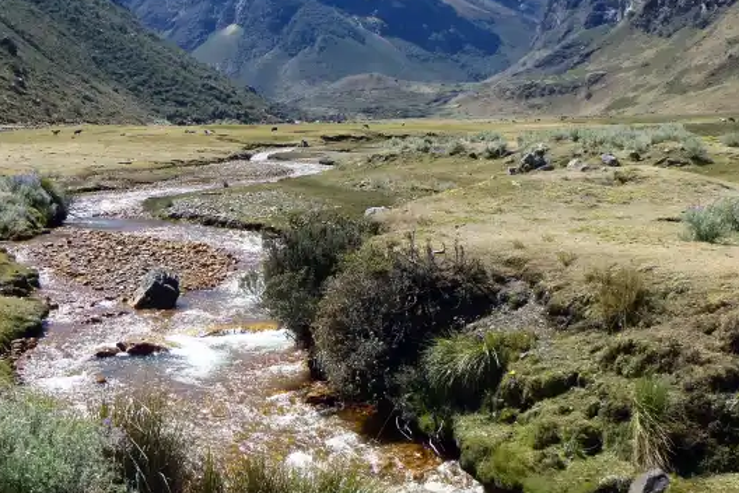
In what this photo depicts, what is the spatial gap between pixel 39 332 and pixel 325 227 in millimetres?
7297

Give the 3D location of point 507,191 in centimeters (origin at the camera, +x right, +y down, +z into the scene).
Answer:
(448, -182, 2615)

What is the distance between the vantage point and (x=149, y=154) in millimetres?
68157

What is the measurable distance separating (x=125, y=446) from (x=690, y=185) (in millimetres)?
21232

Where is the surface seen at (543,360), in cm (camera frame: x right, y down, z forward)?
(278, 181, 1307)

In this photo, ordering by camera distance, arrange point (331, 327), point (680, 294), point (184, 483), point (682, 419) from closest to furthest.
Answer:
1. point (184, 483)
2. point (682, 419)
3. point (680, 294)
4. point (331, 327)

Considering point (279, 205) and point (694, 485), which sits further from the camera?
point (279, 205)

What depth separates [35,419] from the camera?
28.6 feet

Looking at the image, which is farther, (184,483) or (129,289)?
(129,289)

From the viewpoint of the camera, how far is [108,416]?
960cm

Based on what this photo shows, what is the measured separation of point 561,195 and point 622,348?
500 inches

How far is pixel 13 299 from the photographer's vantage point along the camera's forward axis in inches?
810

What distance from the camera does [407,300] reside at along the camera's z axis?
15.0m

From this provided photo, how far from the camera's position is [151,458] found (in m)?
9.24

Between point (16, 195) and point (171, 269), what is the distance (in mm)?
12003

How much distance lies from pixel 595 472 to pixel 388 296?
5.31m

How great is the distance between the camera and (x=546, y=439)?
1165cm

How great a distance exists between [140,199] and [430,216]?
2591 cm

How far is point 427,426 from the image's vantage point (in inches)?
515

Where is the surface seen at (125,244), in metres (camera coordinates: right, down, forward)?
(-9.17, -0.08, 29.64)

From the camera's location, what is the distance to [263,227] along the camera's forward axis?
32723 mm

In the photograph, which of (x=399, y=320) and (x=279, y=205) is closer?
(x=399, y=320)

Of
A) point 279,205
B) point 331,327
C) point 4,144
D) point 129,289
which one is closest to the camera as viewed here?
point 331,327
